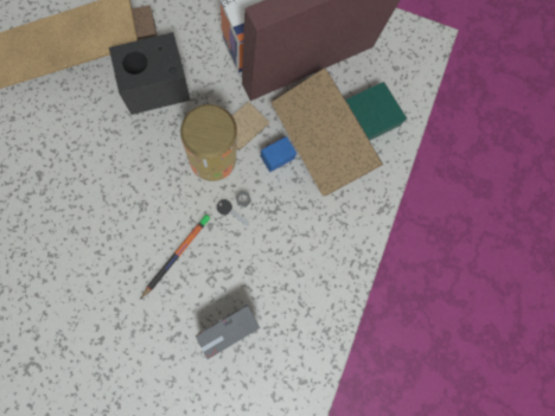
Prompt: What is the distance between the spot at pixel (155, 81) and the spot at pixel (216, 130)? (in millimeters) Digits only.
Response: 124

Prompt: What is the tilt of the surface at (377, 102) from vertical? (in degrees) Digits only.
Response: 90

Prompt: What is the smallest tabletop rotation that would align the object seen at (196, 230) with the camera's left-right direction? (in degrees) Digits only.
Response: 53

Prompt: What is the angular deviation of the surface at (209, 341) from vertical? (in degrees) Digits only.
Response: 90

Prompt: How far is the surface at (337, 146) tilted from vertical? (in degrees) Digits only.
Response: 65

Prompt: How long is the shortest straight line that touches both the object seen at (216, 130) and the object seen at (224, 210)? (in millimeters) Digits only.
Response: 26

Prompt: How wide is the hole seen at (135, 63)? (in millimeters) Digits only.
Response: 33

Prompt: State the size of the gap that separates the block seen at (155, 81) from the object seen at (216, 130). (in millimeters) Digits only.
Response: 61

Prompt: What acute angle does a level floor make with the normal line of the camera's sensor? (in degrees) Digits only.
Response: 79

